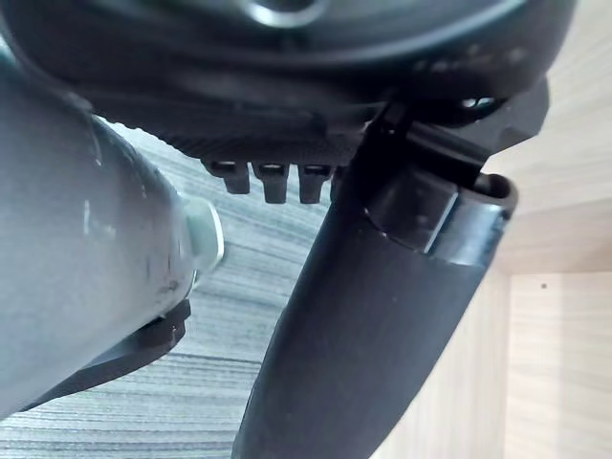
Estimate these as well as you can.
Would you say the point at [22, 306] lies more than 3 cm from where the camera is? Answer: yes
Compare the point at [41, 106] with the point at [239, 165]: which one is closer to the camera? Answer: the point at [41, 106]
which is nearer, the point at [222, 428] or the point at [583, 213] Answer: the point at [583, 213]
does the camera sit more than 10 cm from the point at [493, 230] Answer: no
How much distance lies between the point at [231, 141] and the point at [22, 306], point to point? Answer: 5.9 cm
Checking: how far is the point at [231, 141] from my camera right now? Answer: 7.2 cm
